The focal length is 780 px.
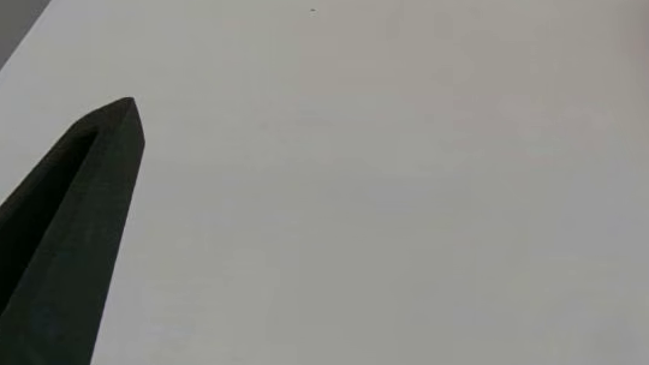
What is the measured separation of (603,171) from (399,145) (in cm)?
11.2

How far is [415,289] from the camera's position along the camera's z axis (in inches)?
13.82

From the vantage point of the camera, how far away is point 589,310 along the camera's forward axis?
34.1cm

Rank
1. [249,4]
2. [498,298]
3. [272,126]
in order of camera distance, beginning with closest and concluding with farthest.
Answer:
[498,298]
[272,126]
[249,4]

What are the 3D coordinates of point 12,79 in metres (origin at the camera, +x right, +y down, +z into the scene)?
(-0.182, -0.061, 0.468)

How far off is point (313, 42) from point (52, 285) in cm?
42.7

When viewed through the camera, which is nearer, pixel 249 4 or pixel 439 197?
pixel 439 197

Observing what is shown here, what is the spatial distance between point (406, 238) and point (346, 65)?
0.490 feet

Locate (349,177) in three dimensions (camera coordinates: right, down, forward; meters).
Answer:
(0.014, -0.003, 0.407)

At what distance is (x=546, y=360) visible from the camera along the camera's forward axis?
32.2 centimetres

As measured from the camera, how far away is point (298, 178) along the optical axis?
0.407 metres

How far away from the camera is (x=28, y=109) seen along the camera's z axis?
1.467 feet

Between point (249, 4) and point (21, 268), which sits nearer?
point (21, 268)

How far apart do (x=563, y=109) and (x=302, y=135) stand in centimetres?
15.5

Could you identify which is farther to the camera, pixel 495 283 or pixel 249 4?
pixel 249 4

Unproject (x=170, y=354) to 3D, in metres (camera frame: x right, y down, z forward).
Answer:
(-0.063, 0.071, 0.328)

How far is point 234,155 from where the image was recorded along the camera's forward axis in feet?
1.377

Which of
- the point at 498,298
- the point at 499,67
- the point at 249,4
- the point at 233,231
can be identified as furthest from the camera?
the point at 249,4

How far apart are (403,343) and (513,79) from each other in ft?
0.692

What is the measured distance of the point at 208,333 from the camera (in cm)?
33.5

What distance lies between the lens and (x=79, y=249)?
0.308 ft

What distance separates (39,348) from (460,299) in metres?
0.280

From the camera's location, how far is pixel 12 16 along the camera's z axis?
86.9cm
